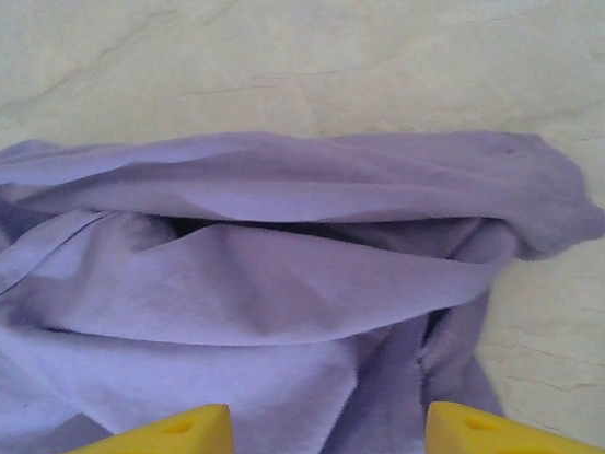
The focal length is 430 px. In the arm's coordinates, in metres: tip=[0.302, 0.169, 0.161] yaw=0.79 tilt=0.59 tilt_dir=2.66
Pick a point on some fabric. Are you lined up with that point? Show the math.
Fabric: at (295, 281)
Where the gripper would land: (373, 359)
Offset right in the image ≈ -0.025 m
Offset up in the image ≈ 0.035 m
Image right, in the arm's axes = (cos(yaw), sin(yaw)) = (cos(0.79), sin(0.79)) = (0.704, 0.710)
Image up, in the arm's axes = (-sin(yaw), cos(yaw)) = (-0.710, 0.704)
Move = offset right × image right + offset up × image up = -0.025 × (0.704, 0.710) + 0.035 × (-0.710, 0.704) = (-0.042, 0.007) m
Goal = tip + move = (0.302, 0.169) + (-0.042, 0.007) = (0.260, 0.176) m
Length of the move = √((-0.042)² + 0.007²) = 0.043 m
Lined up (within 0.02 m)? 0.043 ≥ 0.02, so no
